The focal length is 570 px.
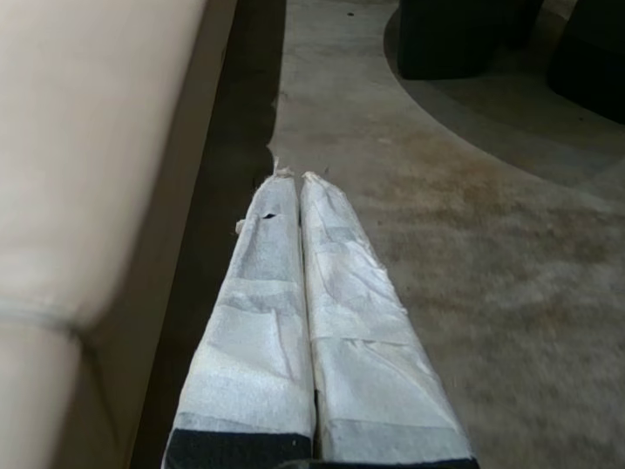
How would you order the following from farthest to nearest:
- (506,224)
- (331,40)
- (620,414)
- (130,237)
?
(331,40), (506,224), (620,414), (130,237)

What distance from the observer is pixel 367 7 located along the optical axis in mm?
1647

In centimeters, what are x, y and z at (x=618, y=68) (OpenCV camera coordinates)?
(65.1, -35.9, 128.7)

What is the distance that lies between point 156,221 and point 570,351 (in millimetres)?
694

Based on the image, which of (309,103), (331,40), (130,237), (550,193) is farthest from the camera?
(331,40)

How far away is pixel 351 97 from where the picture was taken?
4.338ft

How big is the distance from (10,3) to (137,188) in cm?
35.4

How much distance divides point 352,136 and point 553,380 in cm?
60.7

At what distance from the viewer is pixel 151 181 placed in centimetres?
47.4

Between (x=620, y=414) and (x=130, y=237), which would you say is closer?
(x=130, y=237)

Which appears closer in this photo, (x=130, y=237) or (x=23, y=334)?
(x=23, y=334)

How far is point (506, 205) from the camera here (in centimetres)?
111.7

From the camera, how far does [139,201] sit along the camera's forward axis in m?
0.45

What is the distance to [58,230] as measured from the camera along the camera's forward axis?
1.305ft

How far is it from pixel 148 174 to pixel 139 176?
11mm

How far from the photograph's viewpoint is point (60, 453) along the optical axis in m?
0.32

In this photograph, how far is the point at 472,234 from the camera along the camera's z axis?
1056mm

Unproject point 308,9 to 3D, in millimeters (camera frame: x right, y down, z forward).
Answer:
(-16, -649, 1614)

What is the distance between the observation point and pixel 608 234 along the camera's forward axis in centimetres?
109.0

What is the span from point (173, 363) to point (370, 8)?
49.16 inches

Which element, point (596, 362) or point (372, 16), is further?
point (372, 16)

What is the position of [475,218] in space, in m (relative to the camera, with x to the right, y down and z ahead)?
(0.295, -0.031, 1.082)

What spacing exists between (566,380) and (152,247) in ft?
2.18
